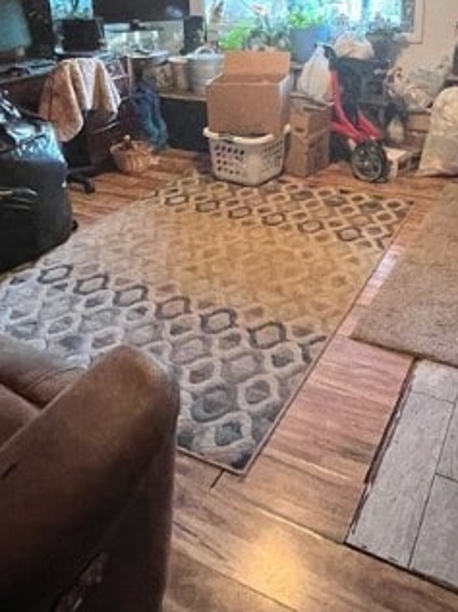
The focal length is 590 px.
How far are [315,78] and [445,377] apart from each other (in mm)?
2329

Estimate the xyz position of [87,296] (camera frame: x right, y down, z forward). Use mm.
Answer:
(-590, -77, 2591)

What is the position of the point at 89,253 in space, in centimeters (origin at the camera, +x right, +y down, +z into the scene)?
(-67, -28, 291)

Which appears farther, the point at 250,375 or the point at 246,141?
the point at 246,141

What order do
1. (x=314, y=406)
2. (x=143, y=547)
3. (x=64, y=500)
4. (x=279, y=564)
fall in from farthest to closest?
(x=314, y=406) > (x=279, y=564) > (x=143, y=547) > (x=64, y=500)

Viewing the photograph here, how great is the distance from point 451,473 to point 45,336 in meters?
1.47

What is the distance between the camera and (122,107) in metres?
3.86

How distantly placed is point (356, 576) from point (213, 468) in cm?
46

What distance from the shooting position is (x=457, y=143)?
3.52 m

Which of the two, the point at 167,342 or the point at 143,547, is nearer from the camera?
the point at 143,547

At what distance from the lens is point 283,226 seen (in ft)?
10.2

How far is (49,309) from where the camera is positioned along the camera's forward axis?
99.2 inches

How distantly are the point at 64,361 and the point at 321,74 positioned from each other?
2.85 metres

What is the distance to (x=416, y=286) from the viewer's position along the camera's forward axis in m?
2.56

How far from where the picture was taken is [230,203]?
11.1ft

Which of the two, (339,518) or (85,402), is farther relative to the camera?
(339,518)

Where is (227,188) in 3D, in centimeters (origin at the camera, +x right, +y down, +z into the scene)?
(-1, -75, 357)

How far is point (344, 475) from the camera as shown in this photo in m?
1.79

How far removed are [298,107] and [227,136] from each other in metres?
0.52

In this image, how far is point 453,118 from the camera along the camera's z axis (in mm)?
3490

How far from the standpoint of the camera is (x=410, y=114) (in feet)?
12.5

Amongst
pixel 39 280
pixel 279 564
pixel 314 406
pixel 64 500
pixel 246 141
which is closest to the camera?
pixel 64 500

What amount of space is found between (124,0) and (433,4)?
2246 mm
